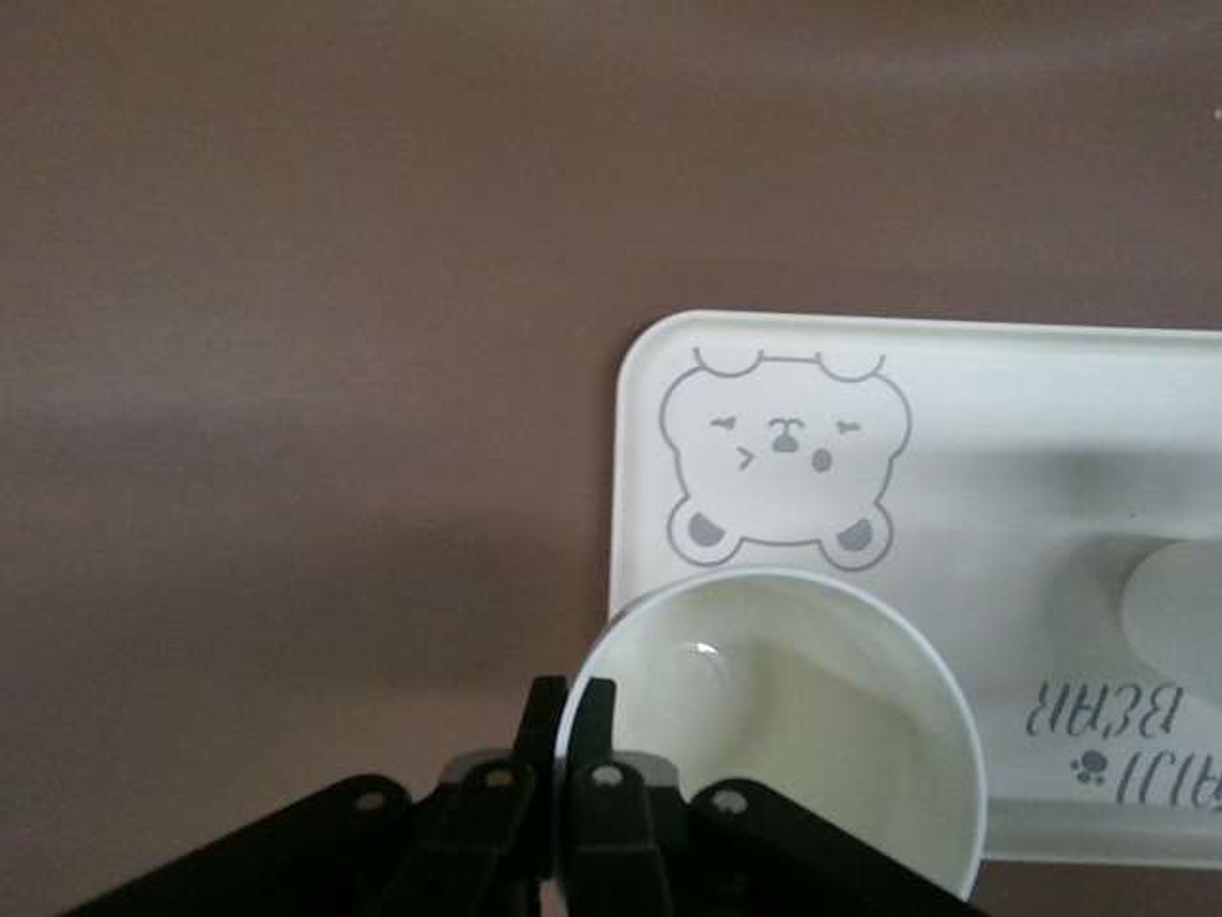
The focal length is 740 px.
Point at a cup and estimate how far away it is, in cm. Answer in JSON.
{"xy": [774, 677], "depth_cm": 20.2}
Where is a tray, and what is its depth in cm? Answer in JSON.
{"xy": [982, 472], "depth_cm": 30.6}
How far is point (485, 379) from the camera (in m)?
0.306
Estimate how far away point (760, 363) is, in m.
0.303
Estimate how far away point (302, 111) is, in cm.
30.0
